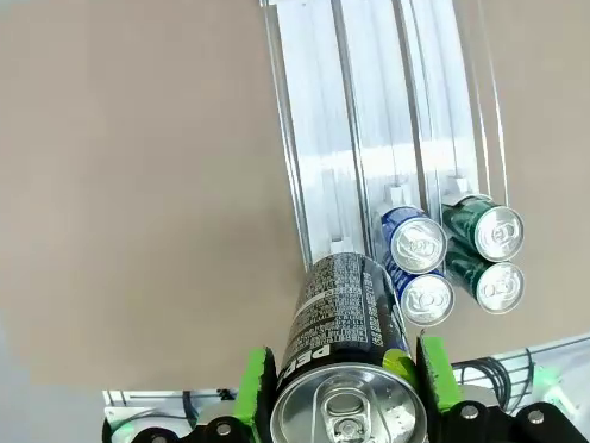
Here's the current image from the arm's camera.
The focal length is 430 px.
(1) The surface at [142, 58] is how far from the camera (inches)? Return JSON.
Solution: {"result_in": 19.4}
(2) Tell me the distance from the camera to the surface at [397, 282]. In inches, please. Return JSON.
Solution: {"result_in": 15.7}
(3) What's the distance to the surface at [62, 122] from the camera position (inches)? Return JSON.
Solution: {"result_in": 20.1}
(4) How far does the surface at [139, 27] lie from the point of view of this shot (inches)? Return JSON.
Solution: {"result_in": 19.1}
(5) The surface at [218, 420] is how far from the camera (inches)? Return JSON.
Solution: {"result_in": 4.2}
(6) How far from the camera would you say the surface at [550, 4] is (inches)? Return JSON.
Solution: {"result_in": 17.7}
